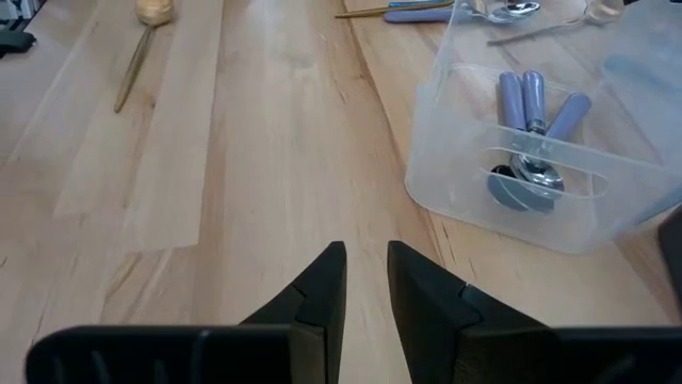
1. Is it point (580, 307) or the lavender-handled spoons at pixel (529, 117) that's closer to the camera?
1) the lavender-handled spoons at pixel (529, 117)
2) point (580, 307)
2
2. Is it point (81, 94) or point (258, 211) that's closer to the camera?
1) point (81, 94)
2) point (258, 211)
2
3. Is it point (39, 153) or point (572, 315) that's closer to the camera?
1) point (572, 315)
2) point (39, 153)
1
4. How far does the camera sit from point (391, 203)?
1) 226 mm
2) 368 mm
1
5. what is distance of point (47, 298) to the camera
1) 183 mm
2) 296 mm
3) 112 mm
1
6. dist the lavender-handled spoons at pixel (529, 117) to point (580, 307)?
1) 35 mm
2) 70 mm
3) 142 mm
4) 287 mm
3
